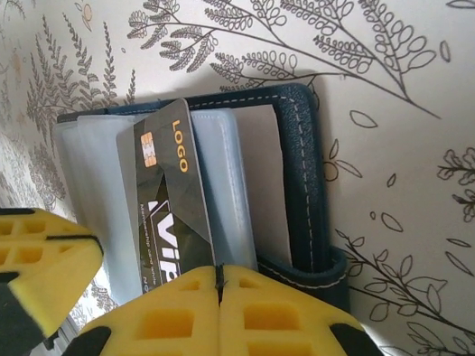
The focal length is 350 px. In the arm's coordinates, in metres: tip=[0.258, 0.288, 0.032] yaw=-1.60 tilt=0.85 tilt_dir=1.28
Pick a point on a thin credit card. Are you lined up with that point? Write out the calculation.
Thin credit card: pixel (172, 227)
Spot straight below the gripper: (269, 254)
Error right in the picture ≈ -0.023 m
Error up in the picture ≈ 0.008 m
Picture right, in the arm's axes = (cos(yaw), sin(yaw)) = (cos(-1.60), sin(-1.60)) = (-0.029, -1.000)
Picture up, in the arm's axes = (-sin(yaw), cos(yaw)) = (1.000, -0.029)
Move = error right × picture right + error up × picture up = -0.023 × (-0.029, -1.000) + 0.008 × (1.000, -0.029) = (0.009, 0.023) m
New position = tip + move = (0.258, 0.288) + (0.009, 0.023) = (0.267, 0.311) m
Distance to move = √(0.009² + 0.023²) = 0.025 m
Lined up (within 0.02 m)? 0.025 ≥ 0.02, so no
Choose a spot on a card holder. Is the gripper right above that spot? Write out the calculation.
Card holder: pixel (317, 272)
Spot straight below the gripper: (269, 254)
Error right in the picture ≈ 0.020 m
Error up in the picture ≈ 0.007 m (measured parallel to the ground, though from here the point appears below the landing spot)
Picture right, in the arm's axes = (cos(yaw), sin(yaw)) = (cos(-1.60), sin(-1.60)) = (-0.029, -1.000)
Picture up, in the arm's axes = (-sin(yaw), cos(yaw)) = (1.000, -0.029)
Move = error right × picture right + error up × picture up = 0.020 × (-0.029, -1.000) + 0.007 × (1.000, -0.029) = (0.006, -0.020) m
New position = tip + move = (0.258, 0.288) + (0.006, -0.020) = (0.264, 0.268) m
Distance to move = √(0.006² + (-0.020)²) = 0.021 m
Lined up (within 0.02 m)? 0.021 ≥ 0.02, so no
